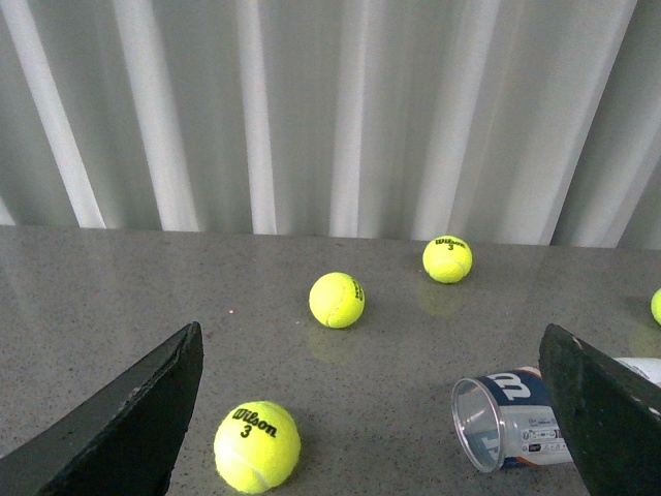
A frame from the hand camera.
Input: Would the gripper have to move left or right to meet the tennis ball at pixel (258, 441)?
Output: left
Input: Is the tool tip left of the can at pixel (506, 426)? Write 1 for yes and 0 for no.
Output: 1
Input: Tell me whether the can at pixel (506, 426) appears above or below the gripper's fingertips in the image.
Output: below
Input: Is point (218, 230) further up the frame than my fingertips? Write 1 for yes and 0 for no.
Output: 1
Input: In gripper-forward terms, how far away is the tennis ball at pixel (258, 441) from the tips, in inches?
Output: 4.7 in
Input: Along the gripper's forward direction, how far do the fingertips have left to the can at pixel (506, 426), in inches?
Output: 4.9 in
